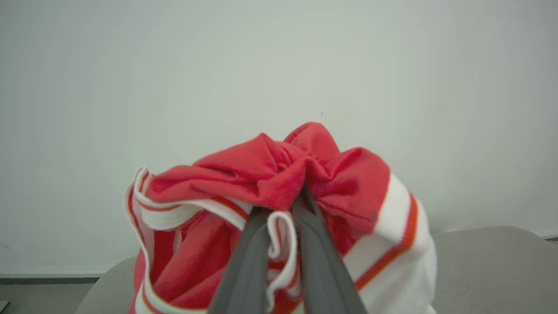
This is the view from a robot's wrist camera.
Q1. How far back from the lens is the surface at column 341, row 112?
A1. 44 centimeters.

Q2. How far does the camera sit from the surface at column 307, row 11?
A2. 36 centimeters.

Q3. What's the straight distance from the surface at column 245, row 89 over to the surface at column 322, row 78?
A3. 15 centimeters.

